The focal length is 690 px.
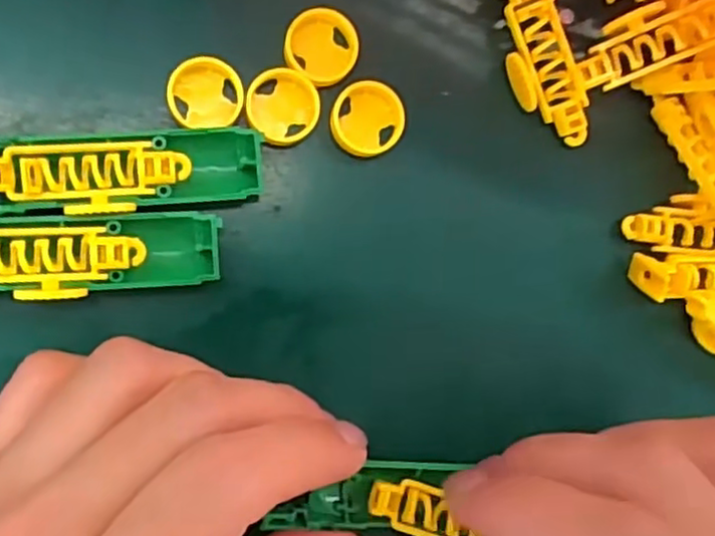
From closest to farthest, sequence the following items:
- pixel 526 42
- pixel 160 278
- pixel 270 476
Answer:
pixel 270 476, pixel 160 278, pixel 526 42

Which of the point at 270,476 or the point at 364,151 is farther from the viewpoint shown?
the point at 364,151

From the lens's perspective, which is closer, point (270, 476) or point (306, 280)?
point (270, 476)

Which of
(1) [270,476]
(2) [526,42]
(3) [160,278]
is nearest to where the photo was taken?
(1) [270,476]

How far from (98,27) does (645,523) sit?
6.77 inches

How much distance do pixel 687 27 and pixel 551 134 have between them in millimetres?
43

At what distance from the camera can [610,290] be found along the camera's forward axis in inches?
8.18

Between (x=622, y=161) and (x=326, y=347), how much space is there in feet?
0.329

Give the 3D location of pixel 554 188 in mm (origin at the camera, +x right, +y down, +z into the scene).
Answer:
(56, -23, 202)

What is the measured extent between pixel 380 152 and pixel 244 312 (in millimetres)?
57

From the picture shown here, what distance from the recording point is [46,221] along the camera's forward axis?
163 millimetres

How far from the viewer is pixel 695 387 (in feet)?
0.701

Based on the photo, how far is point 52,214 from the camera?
0.164 meters

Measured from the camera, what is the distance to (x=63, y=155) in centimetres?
16.2

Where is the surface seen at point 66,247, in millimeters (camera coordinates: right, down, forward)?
(-70, -5, 163)

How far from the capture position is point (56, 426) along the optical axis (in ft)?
0.469

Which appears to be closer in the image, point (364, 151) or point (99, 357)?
point (99, 357)

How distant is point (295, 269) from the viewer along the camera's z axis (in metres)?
0.187

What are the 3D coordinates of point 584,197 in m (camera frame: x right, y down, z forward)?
(0.065, -0.020, 0.203)

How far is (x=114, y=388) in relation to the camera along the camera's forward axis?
0.476ft

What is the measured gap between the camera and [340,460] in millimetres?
149

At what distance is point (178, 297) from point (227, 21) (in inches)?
2.95
